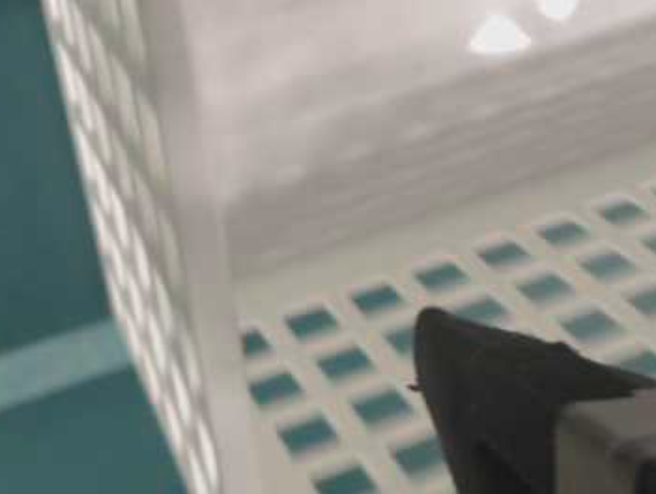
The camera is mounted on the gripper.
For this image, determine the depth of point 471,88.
I'd estimate 27.6 cm.
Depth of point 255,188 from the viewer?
Looks like 26.1 cm.
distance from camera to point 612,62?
Estimated at 29.0 cm.
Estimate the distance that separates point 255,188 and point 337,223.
About 2.3 cm.
